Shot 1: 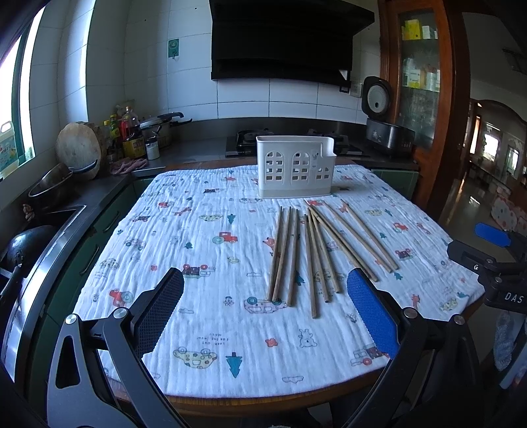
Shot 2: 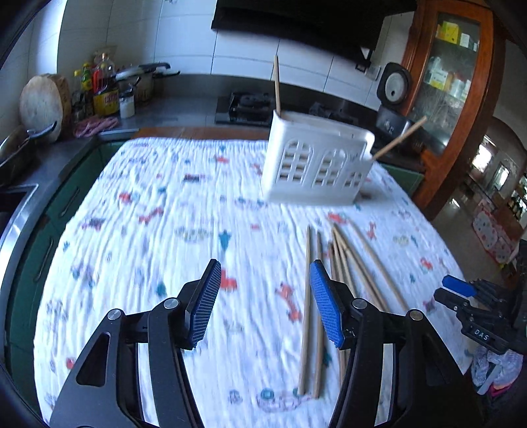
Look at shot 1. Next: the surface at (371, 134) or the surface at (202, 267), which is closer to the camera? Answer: The surface at (202, 267) is closer.
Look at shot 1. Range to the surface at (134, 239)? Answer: That's 35.1 centimeters.
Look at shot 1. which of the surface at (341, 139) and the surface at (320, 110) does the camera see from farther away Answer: The surface at (320, 110) is farther.
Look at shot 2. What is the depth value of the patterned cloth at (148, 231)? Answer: The patterned cloth at (148, 231) sits about 25.6 centimeters away.
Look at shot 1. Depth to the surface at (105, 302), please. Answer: I'd estimate 21.5 centimeters.
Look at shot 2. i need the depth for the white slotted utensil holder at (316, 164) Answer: The white slotted utensil holder at (316, 164) sits about 30.6 centimeters away.
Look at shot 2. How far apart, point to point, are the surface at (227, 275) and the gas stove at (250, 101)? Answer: My estimate is 76.7 centimeters.
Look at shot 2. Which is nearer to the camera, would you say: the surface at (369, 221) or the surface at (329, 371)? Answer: The closer one is the surface at (329, 371).
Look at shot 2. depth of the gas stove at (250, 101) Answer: Maybe 77.3 centimeters.
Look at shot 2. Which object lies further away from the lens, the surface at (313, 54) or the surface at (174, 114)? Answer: The farther one is the surface at (313, 54).
